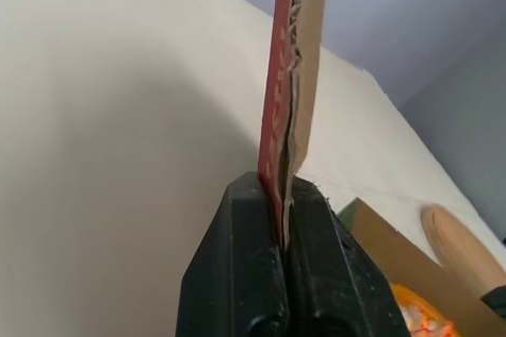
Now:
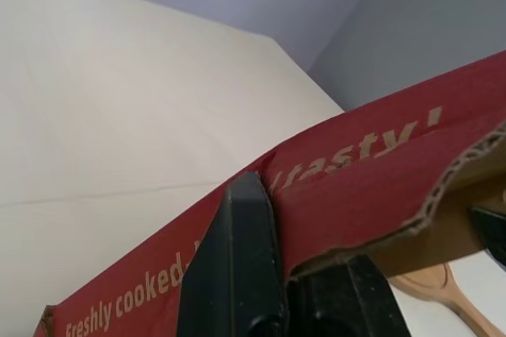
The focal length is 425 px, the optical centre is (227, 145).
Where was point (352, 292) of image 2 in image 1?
on the gripper
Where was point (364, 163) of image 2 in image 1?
on the gripper
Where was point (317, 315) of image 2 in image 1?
on the gripper
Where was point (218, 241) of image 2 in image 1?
on the gripper
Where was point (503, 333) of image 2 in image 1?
out of view
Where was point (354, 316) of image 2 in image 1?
on the gripper
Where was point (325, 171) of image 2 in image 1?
on the gripper
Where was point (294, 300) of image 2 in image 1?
on the gripper
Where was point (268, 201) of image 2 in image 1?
on the gripper
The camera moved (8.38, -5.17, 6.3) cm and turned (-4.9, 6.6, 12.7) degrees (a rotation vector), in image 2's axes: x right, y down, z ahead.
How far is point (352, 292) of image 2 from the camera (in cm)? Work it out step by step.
In image 1: it moves with the camera, so can't triangulate
Estimated depth ≈ 6.2 cm
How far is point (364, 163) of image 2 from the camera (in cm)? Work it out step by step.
In image 1: it moves with the camera, so can't triangulate
Estimated depth ≈ 7.1 cm
